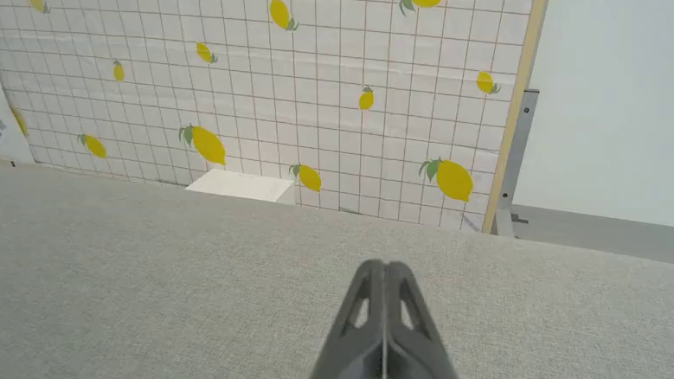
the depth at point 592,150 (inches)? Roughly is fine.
Roughly 38 inches.
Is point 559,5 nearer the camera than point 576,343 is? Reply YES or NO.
NO.
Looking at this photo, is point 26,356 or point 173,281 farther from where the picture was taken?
Point 173,281.
